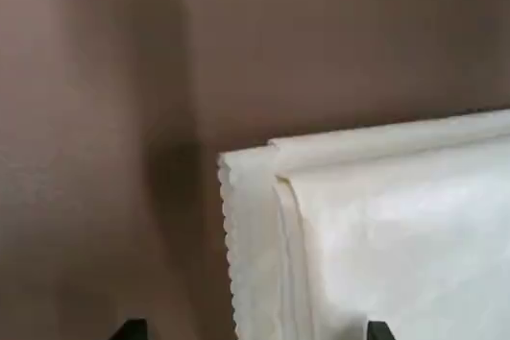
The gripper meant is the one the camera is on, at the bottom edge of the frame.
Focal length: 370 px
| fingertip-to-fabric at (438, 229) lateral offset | 78 mm to the right |
